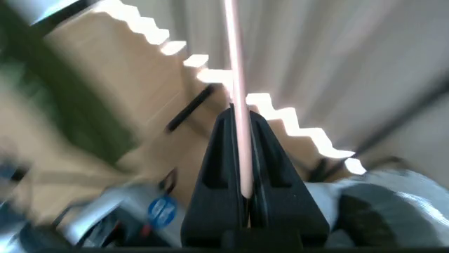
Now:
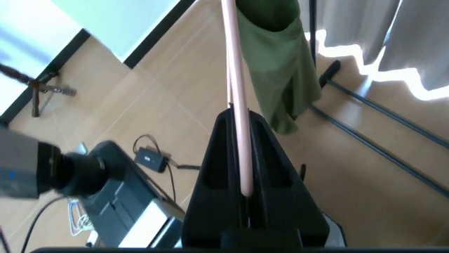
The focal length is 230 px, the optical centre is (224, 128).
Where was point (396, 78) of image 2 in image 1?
[254, 100]
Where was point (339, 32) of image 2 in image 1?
[214, 59]
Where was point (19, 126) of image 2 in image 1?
out of view
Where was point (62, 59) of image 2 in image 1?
out of view
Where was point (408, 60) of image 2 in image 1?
[260, 86]
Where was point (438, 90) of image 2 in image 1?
[279, 111]
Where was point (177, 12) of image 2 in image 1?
[64, 14]
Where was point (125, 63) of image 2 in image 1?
out of view
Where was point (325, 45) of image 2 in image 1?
[205, 68]
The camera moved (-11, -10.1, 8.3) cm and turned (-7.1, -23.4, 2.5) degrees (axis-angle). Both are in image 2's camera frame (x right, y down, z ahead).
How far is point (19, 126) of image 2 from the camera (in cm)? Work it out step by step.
Match in image 1: out of view, so can't triangulate
Estimated depth ≈ 213.1 cm
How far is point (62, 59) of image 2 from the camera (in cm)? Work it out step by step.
Match in image 1: out of view, so can't triangulate
Estimated depth ≈ 210.7 cm
